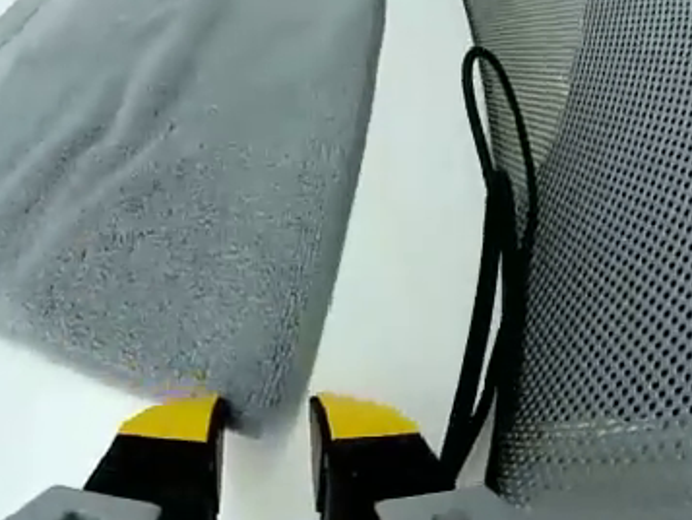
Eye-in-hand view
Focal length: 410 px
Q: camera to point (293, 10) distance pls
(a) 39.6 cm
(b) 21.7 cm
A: (b) 21.7 cm
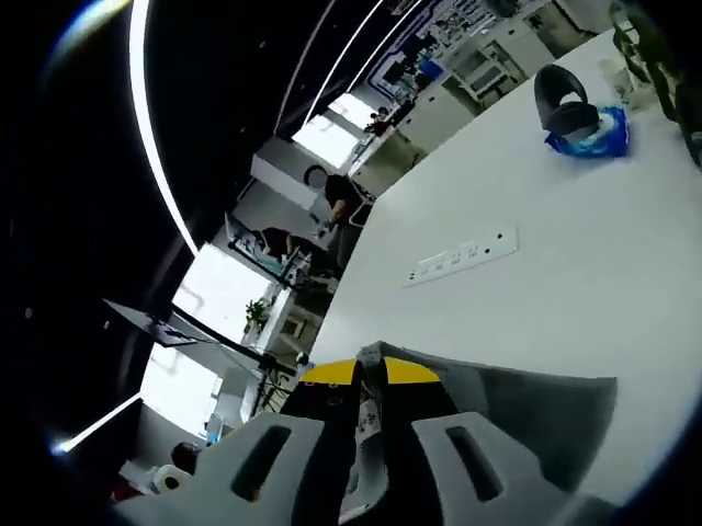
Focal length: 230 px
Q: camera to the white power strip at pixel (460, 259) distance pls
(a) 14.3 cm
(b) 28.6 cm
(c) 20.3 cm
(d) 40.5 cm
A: (d) 40.5 cm
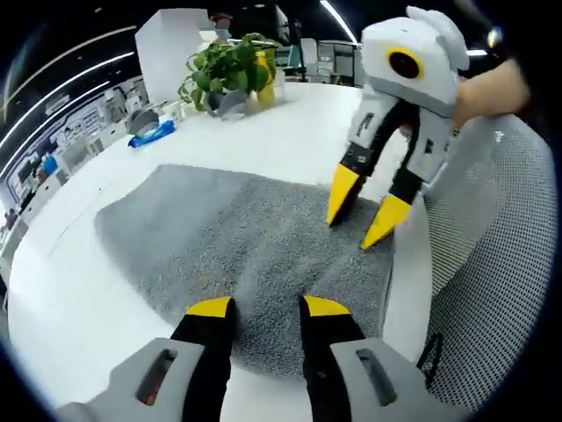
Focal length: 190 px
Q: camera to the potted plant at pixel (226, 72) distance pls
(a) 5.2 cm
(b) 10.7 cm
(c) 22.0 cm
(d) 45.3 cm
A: (d) 45.3 cm
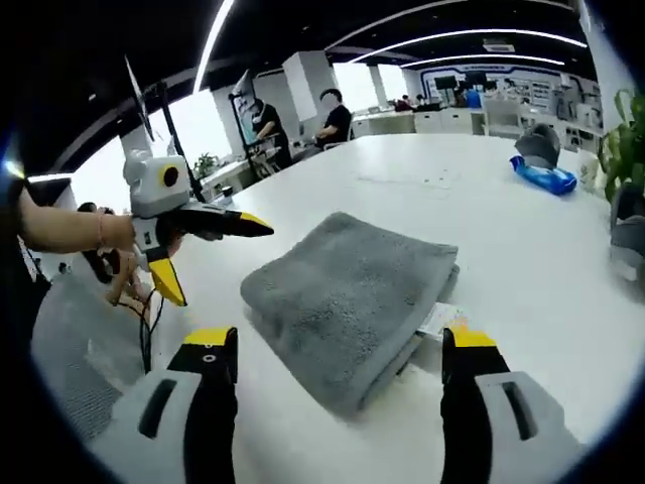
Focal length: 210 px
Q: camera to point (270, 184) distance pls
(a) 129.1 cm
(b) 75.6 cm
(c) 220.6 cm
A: (b) 75.6 cm
